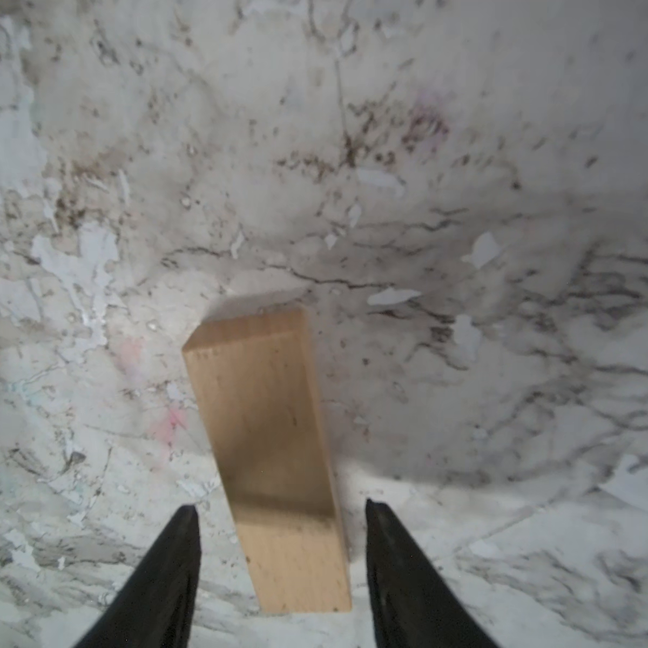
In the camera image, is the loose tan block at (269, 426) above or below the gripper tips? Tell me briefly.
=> The loose tan block at (269, 426) appears above the gripper tips in the camera image.
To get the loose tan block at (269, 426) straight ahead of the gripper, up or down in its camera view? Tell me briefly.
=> Up.
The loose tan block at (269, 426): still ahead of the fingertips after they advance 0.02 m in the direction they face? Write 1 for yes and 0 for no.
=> 0
